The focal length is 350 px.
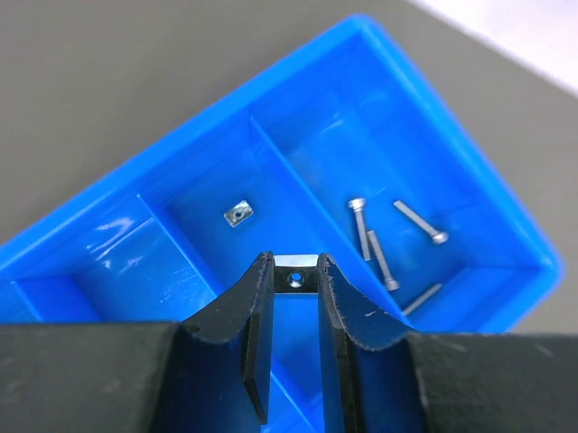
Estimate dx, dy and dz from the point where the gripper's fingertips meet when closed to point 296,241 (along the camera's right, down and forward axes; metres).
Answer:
(0.001, -0.001, 0.121)

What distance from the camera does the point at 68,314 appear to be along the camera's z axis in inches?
8.60

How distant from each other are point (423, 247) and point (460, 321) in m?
0.075

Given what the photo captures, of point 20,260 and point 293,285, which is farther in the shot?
point 20,260

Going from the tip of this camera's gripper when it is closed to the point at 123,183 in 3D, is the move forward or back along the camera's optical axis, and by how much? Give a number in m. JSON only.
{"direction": "forward", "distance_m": 0.034}

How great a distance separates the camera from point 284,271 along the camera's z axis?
0.141 m

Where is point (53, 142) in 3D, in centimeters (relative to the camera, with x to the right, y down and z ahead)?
(-18.2, -5.7, 26.4)

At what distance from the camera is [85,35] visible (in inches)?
10.91

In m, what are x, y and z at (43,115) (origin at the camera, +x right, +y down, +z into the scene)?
(-0.191, -0.077, 0.266)

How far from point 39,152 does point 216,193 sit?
136 millimetres

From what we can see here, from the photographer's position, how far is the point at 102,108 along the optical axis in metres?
0.271

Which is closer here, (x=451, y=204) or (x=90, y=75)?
(x=451, y=204)

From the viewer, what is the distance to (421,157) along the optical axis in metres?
0.243

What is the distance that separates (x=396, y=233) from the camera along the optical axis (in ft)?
0.915

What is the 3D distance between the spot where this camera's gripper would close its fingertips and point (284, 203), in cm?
12.8

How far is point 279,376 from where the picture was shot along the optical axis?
21.9 cm

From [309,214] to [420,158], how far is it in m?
0.087

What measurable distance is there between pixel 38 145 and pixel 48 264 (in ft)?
0.359

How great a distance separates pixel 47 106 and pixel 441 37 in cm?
33.1

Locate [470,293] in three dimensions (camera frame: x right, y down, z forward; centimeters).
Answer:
(12.0, 5.2, 23.9)

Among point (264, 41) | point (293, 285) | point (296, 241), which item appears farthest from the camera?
point (264, 41)

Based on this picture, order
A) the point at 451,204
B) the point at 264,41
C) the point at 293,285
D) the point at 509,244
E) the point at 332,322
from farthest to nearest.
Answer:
the point at 264,41, the point at 451,204, the point at 509,244, the point at 293,285, the point at 332,322

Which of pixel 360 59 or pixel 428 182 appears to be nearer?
pixel 360 59

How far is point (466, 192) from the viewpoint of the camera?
0.734ft

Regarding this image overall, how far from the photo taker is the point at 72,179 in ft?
0.859

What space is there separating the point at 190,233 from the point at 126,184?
0.084 meters

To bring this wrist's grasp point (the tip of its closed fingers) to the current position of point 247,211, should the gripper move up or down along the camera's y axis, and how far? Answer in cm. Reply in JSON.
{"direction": "up", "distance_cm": 2.3}
